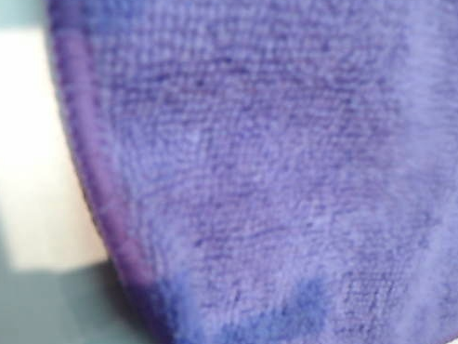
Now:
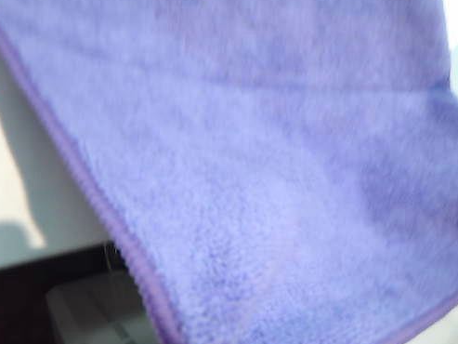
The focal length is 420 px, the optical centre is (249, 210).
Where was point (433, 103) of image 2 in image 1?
out of view
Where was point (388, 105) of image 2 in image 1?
out of view
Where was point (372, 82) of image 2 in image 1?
out of view
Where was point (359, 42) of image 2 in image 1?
out of view
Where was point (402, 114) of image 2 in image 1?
out of view
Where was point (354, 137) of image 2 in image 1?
out of view
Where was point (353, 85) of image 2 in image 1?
out of view
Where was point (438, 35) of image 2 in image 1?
out of view
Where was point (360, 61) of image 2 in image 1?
out of view
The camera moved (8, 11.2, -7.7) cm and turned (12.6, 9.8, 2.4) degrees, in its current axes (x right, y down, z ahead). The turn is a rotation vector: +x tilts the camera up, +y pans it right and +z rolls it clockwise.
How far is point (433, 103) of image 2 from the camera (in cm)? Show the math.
Match in image 1: out of view, so can't triangulate
Depth ≈ 29.0 cm
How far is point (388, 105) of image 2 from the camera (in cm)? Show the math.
Match in image 1: out of view, so can't triangulate
Depth ≈ 27.3 cm
